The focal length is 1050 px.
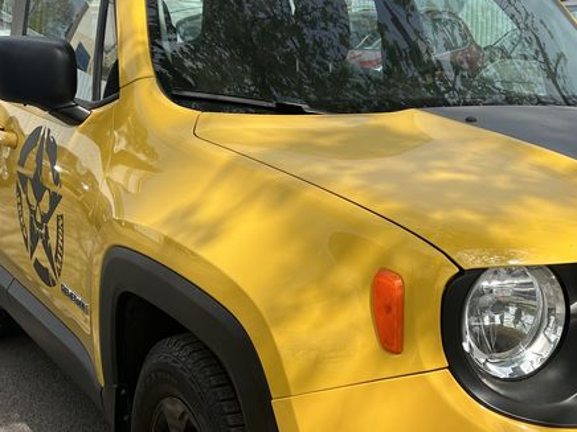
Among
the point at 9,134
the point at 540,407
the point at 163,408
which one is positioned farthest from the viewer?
the point at 9,134

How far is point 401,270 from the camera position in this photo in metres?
1.92

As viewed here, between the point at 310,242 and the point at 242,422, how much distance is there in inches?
16.7

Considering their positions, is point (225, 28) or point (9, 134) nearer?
point (225, 28)

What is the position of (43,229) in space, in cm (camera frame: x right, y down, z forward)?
(-78, 5, 350)

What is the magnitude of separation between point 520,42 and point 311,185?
1482 millimetres

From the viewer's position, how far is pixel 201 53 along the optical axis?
301 cm

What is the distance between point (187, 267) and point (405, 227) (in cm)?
59

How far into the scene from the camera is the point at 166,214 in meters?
2.56

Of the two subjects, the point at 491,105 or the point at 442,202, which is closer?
the point at 442,202

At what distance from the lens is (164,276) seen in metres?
2.47

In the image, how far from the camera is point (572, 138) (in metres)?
2.61

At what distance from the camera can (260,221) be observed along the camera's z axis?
226 centimetres

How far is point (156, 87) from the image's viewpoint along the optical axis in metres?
2.92

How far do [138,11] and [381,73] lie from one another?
0.70 meters

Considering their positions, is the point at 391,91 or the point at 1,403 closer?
the point at 391,91

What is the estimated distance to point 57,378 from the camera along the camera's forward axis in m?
4.68

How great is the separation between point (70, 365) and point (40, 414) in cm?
105

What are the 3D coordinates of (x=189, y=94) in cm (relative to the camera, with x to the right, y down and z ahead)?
(-26, -32, 289)

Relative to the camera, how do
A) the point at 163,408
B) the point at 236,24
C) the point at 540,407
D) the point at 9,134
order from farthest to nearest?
1. the point at 9,134
2. the point at 236,24
3. the point at 163,408
4. the point at 540,407

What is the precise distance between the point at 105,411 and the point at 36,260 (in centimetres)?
81

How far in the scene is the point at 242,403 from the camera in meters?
2.16

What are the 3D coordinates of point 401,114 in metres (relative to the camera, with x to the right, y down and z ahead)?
(0.30, -0.27, 2.83)
